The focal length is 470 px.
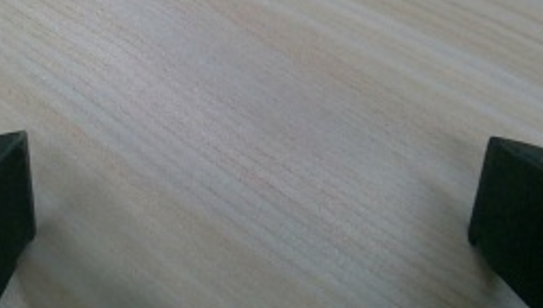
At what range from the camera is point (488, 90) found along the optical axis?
12.2 cm

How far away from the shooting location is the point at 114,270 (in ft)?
0.308

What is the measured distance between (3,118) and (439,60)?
11.0cm

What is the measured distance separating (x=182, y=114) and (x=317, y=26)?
4.4cm

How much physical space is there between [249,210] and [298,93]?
0.032 meters

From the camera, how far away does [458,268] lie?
10.4 cm

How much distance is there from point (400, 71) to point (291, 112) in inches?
1.21

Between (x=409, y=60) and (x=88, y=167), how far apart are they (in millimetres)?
84

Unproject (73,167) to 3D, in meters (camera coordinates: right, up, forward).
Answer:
(-0.045, -0.003, 0.101)

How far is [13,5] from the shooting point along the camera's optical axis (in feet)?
0.377

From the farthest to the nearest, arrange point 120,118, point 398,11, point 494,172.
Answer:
1. point 398,11
2. point 120,118
3. point 494,172

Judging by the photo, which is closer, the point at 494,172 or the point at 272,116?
the point at 494,172

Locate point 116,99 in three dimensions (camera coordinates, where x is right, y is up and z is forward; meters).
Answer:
(-0.038, 0.013, 0.108)

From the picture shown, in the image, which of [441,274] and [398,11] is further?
[398,11]

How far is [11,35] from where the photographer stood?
0.366 feet

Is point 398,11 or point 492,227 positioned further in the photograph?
point 398,11

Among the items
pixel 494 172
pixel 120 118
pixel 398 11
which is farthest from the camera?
pixel 398 11

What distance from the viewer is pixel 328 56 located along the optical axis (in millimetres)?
121

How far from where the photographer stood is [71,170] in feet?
0.330

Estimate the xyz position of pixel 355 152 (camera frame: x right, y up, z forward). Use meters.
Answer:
(0.019, 0.000, 0.111)

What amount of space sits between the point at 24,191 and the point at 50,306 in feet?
0.091

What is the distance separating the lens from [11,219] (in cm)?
7.1

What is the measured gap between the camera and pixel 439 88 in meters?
0.121
